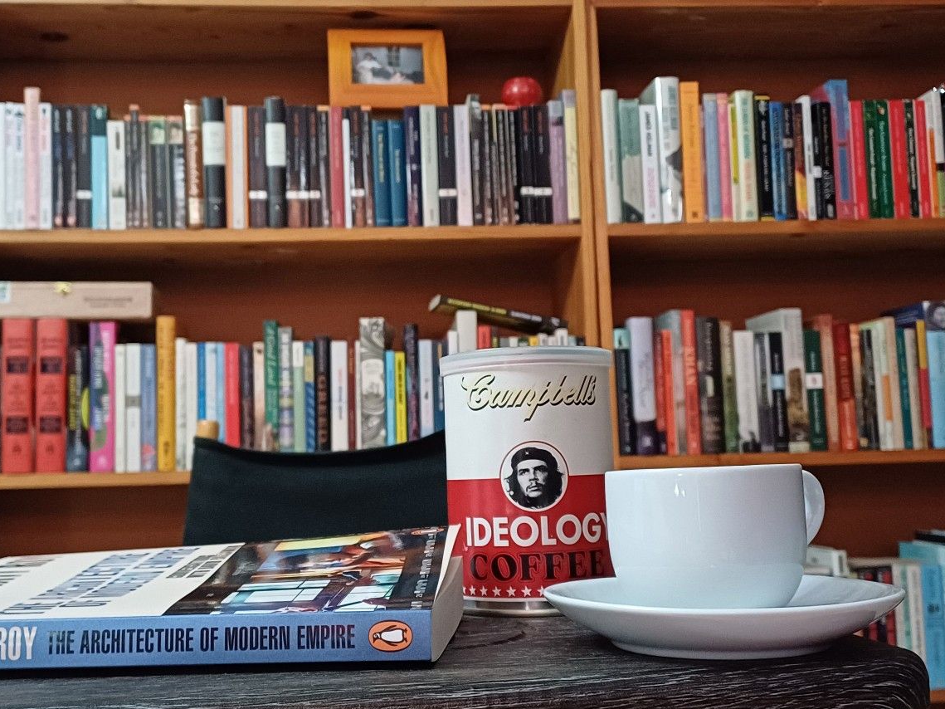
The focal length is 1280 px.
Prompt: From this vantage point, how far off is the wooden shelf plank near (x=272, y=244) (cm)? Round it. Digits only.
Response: 161

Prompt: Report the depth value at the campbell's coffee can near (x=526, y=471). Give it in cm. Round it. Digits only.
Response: 57

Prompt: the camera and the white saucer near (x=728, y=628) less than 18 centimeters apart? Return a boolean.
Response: false

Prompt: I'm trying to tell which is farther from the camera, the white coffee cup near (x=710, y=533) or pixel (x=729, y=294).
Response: pixel (x=729, y=294)

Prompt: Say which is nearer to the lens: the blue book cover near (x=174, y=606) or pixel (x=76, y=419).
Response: blue book cover near (x=174, y=606)

